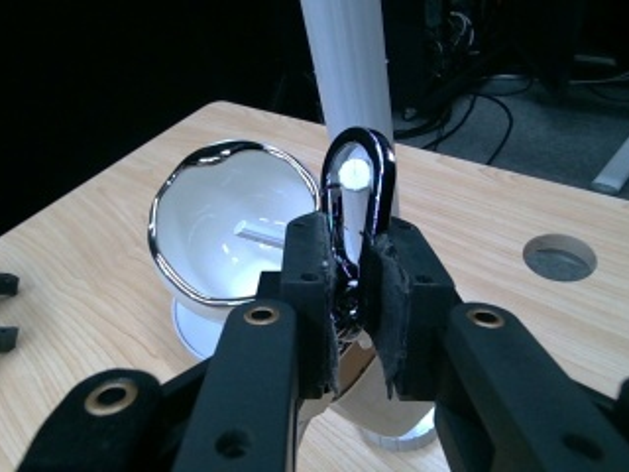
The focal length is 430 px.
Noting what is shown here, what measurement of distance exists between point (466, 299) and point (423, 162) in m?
0.182

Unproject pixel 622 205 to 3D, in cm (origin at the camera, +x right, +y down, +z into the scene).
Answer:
(25.1, -2.5, 34.7)

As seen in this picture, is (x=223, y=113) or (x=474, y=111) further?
(x=474, y=111)

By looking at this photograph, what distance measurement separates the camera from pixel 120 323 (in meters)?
0.376

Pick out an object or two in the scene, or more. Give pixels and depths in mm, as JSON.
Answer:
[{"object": "upright white post", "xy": [344, 59], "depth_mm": 117}, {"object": "round white bowl", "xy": [223, 227], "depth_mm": 348}, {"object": "small white peg", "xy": [352, 176], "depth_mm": 106}]

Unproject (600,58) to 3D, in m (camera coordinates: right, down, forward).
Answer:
(1.156, -0.719, 1.713)

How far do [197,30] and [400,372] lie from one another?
4.510 feet

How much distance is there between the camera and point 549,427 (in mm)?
51

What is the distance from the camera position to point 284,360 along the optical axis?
63 millimetres

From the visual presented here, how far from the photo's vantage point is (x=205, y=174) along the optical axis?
30.9 cm

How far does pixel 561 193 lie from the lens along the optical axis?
37.1 centimetres

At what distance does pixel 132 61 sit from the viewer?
3.725 feet

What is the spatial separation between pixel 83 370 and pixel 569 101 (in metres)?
1.792

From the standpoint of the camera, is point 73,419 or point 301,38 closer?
point 73,419

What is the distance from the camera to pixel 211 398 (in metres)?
0.056

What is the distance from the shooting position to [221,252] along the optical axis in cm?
34.5

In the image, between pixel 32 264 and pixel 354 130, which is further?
pixel 32 264

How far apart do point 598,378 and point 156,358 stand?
30.8cm
